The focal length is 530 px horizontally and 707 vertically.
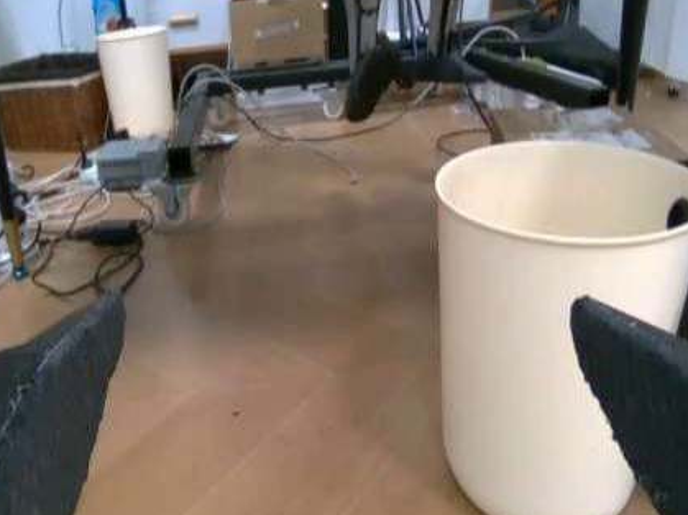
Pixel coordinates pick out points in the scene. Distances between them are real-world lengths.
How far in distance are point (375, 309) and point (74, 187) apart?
3.437 feet

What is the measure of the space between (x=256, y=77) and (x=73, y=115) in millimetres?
644

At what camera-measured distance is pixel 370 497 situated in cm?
58.4

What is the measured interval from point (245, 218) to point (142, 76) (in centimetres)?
77.9

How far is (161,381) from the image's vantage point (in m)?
0.764

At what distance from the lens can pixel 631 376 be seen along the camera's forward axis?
10.8cm

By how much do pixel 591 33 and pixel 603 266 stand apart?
1965mm

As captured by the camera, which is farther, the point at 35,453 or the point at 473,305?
the point at 473,305

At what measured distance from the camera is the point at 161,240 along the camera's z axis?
1183 mm

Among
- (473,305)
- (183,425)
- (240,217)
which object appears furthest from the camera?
(240,217)

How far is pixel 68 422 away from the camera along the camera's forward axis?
0.088 meters

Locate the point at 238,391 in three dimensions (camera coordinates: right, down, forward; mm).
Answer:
(-149, 143, 740)

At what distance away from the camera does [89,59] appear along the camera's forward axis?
1.979 m

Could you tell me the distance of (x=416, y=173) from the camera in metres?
1.439

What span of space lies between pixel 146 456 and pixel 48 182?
1.161 metres

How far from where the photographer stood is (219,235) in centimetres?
117.9

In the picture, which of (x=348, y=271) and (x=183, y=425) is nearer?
(x=183, y=425)

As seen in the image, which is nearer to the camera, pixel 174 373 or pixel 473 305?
pixel 473 305

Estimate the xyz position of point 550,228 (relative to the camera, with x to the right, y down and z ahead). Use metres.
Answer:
(0.227, -0.023, 0.614)

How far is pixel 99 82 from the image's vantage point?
1.838 m

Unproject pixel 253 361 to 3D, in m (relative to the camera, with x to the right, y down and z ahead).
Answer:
(-0.138, 0.119, 0.797)

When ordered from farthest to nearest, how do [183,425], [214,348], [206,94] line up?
1. [206,94]
2. [214,348]
3. [183,425]

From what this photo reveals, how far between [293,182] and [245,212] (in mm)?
196
